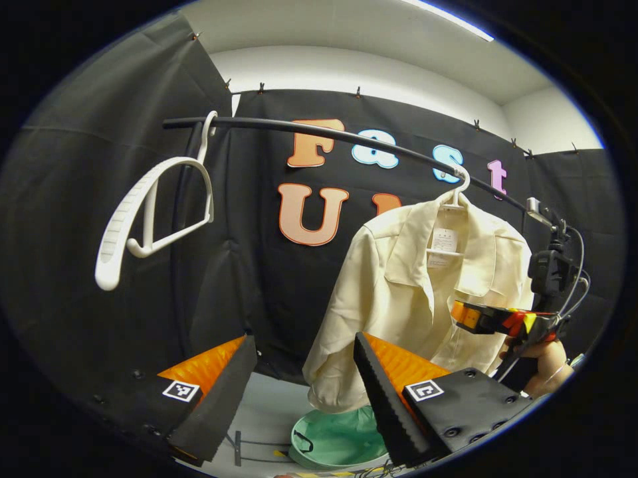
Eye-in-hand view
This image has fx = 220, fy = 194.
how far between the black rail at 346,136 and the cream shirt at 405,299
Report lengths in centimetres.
Around 33.1 cm
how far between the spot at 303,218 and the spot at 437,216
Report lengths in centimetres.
Around 66.5 cm
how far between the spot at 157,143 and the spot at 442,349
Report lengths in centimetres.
Around 92.8 cm
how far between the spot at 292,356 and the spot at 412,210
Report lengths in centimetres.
Around 117.9 cm
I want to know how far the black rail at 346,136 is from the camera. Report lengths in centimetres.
Around 27.2 cm
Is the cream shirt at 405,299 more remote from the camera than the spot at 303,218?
No
